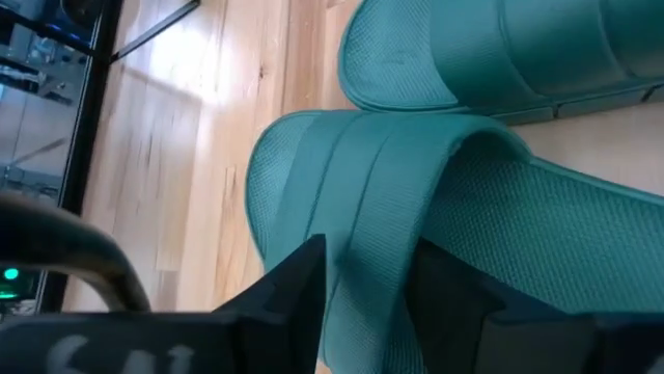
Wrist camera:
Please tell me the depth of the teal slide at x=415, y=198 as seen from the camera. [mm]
I'd say 90 mm.
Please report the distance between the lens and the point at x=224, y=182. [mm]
Estimated at 252 mm.
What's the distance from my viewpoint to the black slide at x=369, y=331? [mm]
There isn't a black slide in this view.
